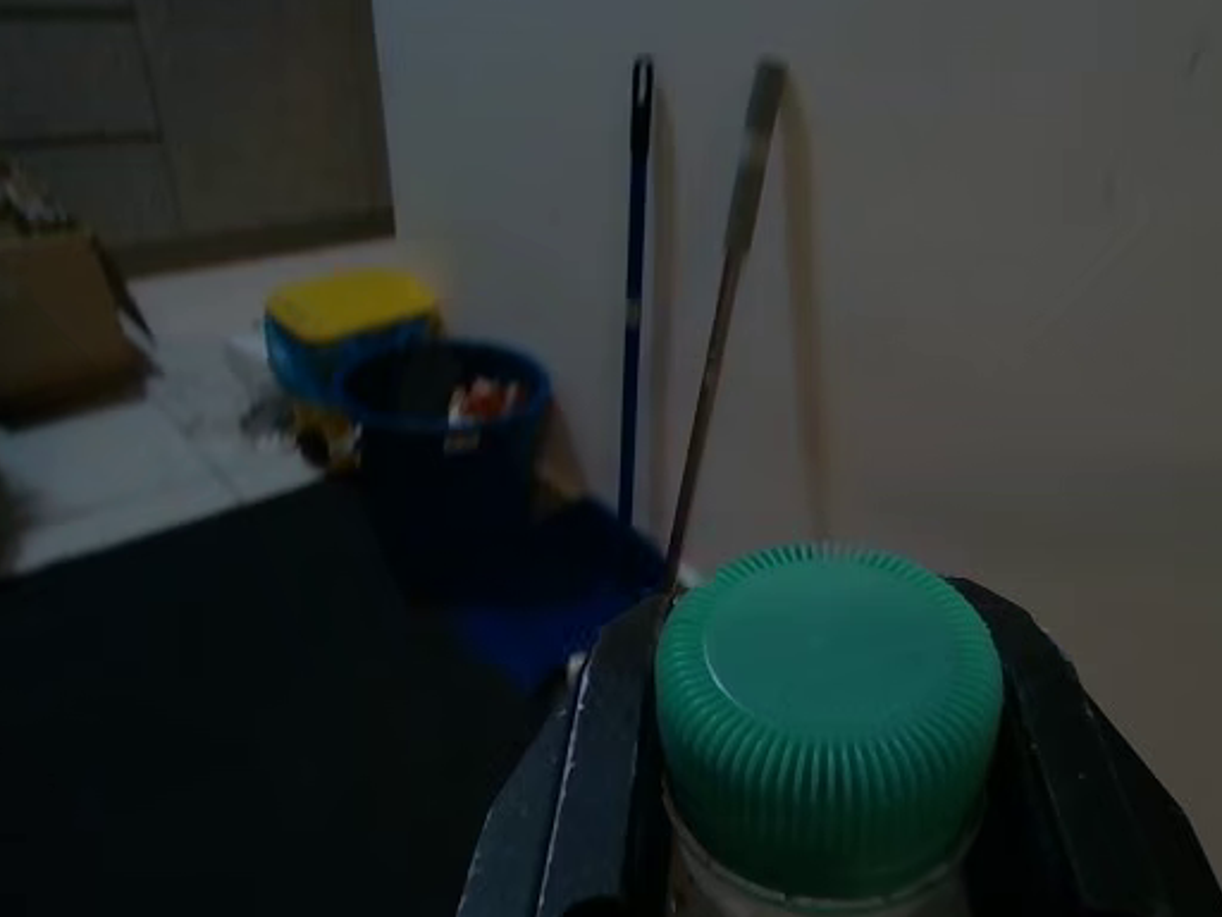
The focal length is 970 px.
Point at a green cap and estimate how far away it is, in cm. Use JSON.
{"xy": [829, 681], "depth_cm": 7.2}
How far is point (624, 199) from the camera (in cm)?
115.2
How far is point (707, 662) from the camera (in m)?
0.075
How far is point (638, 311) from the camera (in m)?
1.166
